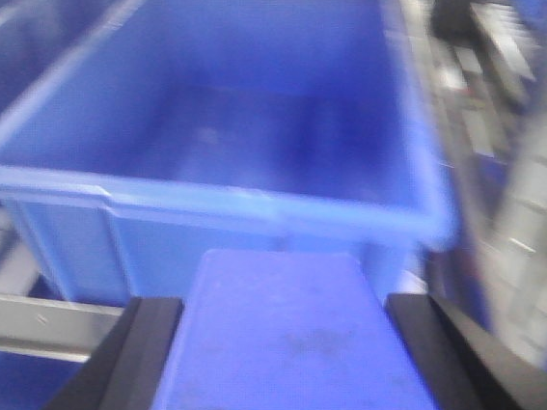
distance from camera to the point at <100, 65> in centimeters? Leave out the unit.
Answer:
54.0
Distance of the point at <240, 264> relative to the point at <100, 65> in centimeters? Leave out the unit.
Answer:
49.7
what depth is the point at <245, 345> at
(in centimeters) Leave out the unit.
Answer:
8.5
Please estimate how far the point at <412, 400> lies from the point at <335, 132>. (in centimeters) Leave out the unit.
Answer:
66.2
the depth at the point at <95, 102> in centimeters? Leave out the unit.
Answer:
53.3
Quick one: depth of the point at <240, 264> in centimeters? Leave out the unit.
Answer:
11.2
